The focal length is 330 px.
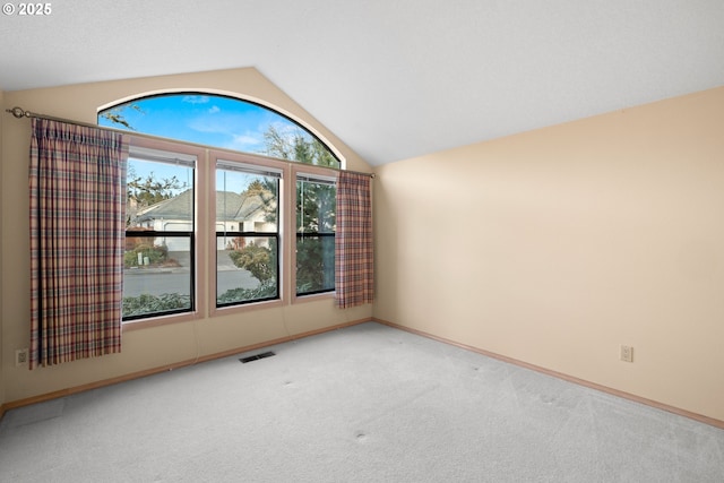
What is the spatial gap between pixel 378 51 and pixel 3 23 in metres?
2.23

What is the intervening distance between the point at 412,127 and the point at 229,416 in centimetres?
315

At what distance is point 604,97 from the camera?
2480mm

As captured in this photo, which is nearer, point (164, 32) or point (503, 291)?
point (164, 32)

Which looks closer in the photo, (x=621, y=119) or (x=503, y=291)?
(x=621, y=119)

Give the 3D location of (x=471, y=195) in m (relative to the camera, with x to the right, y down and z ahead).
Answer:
(1.18, -0.50, 3.54)

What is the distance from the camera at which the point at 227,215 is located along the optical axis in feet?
11.3

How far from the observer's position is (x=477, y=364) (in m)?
3.13

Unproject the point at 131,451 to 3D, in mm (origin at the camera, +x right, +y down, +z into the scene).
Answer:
(-1307, 1194, 1856)

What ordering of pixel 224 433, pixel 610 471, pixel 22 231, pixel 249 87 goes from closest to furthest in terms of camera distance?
1. pixel 610 471
2. pixel 224 433
3. pixel 22 231
4. pixel 249 87

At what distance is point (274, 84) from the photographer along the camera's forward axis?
12.0ft

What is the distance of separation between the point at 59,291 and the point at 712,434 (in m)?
4.48

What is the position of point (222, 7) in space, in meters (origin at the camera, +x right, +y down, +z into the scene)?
(-0.91, -1.53, 2.13)

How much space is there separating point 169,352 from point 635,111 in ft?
14.3

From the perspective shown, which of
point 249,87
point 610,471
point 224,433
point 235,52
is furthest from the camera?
point 249,87

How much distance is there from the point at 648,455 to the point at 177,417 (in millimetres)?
2871

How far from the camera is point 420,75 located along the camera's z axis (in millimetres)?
2826

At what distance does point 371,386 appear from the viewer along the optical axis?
8.79 feet

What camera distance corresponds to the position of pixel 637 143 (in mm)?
2463

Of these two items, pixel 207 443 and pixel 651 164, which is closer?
pixel 207 443

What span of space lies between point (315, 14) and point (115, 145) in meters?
1.90

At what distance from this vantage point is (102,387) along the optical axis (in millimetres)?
2656

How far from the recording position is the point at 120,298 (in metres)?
2.67
